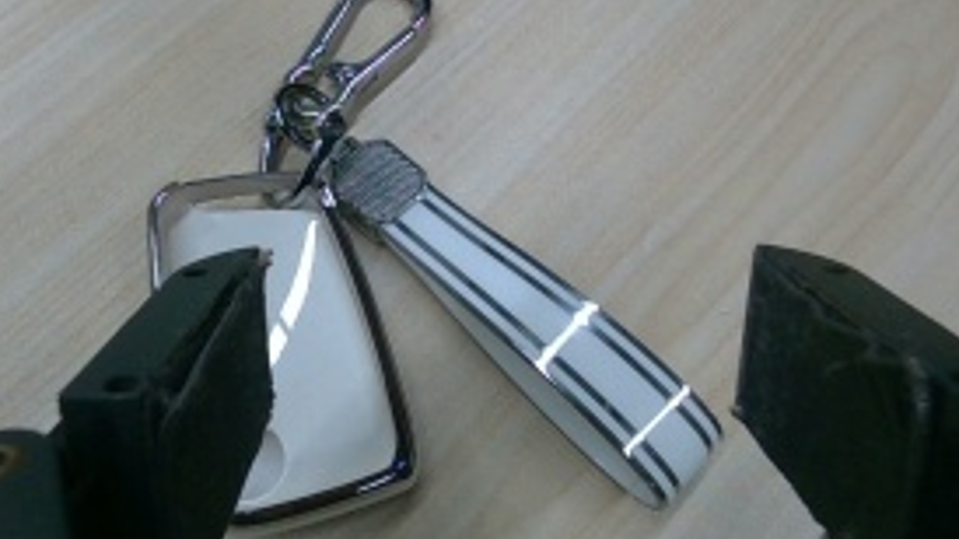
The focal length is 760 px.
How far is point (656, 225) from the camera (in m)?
0.163
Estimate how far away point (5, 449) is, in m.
0.066
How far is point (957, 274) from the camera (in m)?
0.161
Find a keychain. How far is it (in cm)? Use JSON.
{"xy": [330, 463], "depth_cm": 13.0}
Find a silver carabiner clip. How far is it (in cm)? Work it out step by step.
Position in the image: (327, 92)
Edges: (301, 59), (363, 104)
Apparent size = sqrt((363 - 301)^2 + (104 - 59)^2) = 77 px
Real size: about 1.7 cm
Depth = focal length * real size / apparent size = 760 * 1.7 / 77 = 16.8 cm
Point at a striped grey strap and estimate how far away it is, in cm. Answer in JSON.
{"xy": [589, 372], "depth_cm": 13.2}
